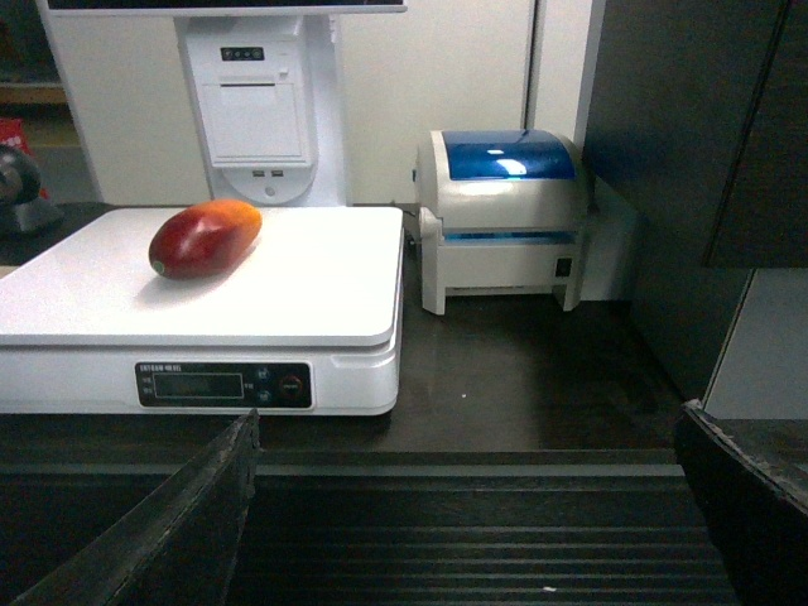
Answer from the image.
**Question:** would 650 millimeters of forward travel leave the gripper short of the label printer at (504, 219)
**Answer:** no

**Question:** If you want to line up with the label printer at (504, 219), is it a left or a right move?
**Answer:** right

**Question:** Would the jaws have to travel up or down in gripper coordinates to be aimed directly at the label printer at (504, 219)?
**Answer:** down

